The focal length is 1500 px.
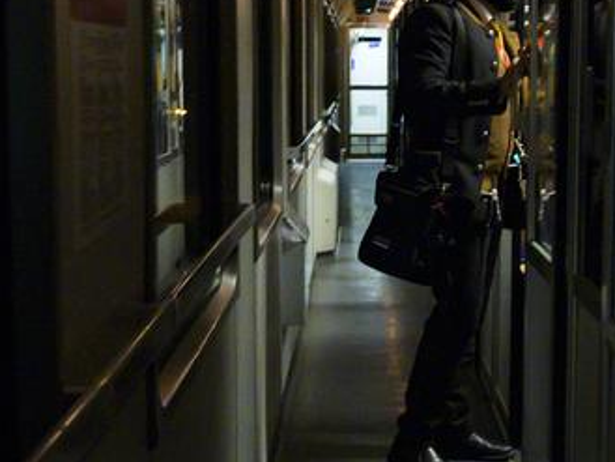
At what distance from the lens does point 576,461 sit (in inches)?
132

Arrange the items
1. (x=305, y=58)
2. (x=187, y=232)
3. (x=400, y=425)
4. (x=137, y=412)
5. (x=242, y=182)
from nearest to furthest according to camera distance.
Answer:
(x=137, y=412), (x=187, y=232), (x=242, y=182), (x=400, y=425), (x=305, y=58)

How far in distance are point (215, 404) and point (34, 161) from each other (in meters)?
1.76

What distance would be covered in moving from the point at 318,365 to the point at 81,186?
497cm

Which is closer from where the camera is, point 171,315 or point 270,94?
point 171,315

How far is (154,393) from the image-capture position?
2.20 meters

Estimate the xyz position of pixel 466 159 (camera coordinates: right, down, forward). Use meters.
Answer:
(0.48, -0.21, 4.51)

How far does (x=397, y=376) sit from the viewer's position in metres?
6.39

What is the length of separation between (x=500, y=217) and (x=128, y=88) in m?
2.54

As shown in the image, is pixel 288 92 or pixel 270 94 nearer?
pixel 270 94

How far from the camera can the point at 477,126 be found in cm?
455

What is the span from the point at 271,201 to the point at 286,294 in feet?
2.28

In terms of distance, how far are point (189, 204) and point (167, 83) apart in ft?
1.67

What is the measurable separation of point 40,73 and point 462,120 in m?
3.12

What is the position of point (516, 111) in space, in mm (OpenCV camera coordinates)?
(632, -362, 4513)

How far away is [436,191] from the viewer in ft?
14.7

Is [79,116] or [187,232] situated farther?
[187,232]

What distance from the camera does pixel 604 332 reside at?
9.66 feet

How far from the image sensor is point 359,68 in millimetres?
23644

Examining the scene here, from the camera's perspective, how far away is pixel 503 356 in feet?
17.0

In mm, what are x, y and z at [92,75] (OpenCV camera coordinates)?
(-252, -183, 1797)

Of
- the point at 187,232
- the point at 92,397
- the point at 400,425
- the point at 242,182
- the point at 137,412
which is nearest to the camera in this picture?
the point at 92,397

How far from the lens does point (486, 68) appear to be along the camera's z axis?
446 centimetres
